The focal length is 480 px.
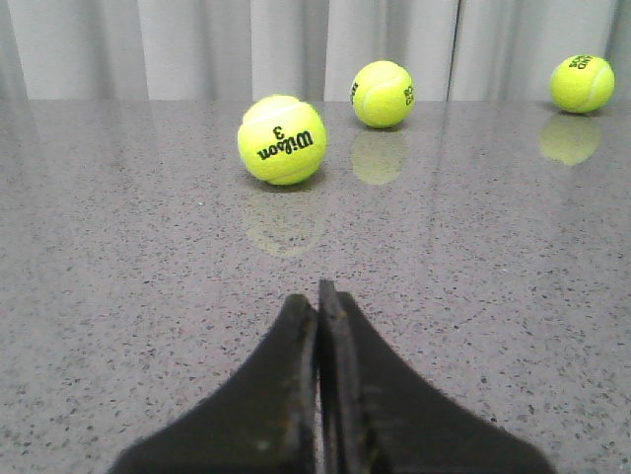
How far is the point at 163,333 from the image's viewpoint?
234mm

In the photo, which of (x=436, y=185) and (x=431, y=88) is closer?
(x=436, y=185)

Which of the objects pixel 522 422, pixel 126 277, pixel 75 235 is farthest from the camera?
pixel 75 235

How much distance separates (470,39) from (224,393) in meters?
0.636

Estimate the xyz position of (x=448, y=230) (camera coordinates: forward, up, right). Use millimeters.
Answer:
(325, -10, 88)

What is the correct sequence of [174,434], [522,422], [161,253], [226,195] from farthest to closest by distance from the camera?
[226,195] > [161,253] > [522,422] > [174,434]

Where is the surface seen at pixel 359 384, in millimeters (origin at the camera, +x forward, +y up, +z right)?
(78, -27, 7)

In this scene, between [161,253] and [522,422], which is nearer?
[522,422]

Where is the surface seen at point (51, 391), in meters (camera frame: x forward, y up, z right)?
(0.201, -0.073, -0.109)

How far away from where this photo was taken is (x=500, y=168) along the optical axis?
42.8 cm

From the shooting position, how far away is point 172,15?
23.93 inches

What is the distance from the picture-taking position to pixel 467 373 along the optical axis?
20.8 centimetres

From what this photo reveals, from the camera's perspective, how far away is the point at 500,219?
0.338m

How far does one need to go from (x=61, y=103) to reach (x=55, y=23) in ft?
0.337

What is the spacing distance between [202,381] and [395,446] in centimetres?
16.2

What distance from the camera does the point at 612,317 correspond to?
0.241 metres

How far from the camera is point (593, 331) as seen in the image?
0.761 feet

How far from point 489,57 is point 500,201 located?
34.4 cm

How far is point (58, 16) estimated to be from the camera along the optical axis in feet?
2.000

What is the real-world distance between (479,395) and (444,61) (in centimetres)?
52.3

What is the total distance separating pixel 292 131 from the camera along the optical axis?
36.0 cm

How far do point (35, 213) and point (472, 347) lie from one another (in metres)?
0.313
